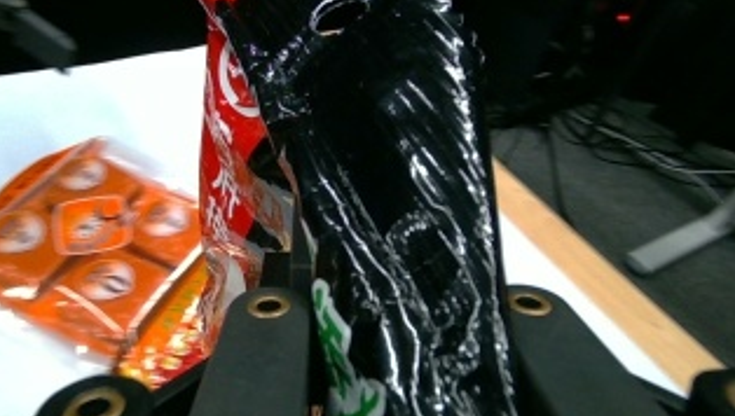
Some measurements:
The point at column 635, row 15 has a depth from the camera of 73.5 inches.
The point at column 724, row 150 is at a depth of 74.8 inches.
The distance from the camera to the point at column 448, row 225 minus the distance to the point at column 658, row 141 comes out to -73.5 inches.
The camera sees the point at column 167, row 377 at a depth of 12.8 inches.
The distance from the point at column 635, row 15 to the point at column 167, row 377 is 80.5 inches.
